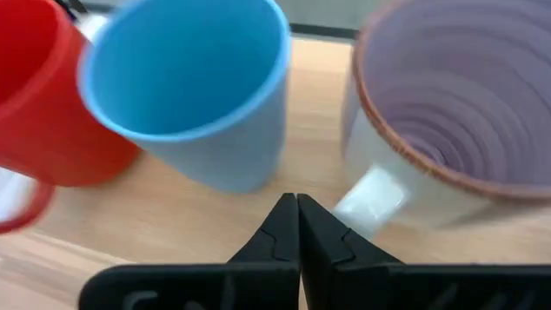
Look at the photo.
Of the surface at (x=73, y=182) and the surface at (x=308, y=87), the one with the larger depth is the surface at (x=308, y=87).
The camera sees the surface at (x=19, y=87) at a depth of 184 mm.
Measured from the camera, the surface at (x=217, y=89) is 166 mm away.
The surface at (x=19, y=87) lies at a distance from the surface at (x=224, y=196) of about 154 mm.
